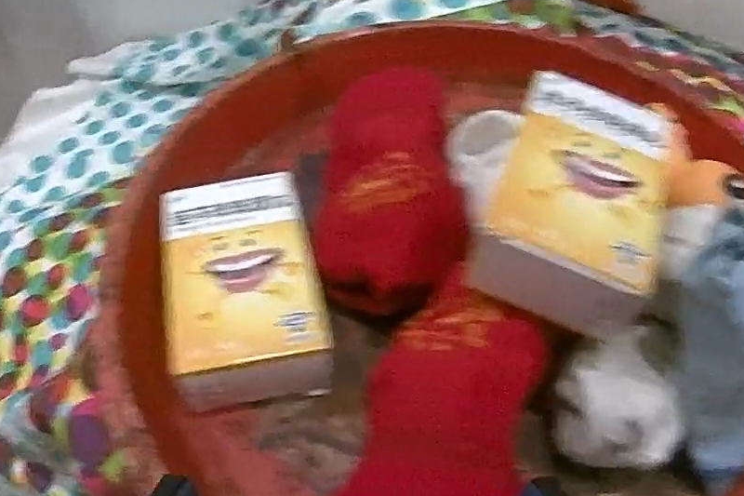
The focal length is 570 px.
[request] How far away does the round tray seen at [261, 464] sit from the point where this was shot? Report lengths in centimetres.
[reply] 18.7 cm
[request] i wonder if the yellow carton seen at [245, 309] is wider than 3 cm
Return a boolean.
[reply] true
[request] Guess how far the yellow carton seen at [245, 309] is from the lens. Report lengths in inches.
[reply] 7.3 in
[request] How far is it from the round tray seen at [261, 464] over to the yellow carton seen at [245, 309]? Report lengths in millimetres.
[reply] 53 mm
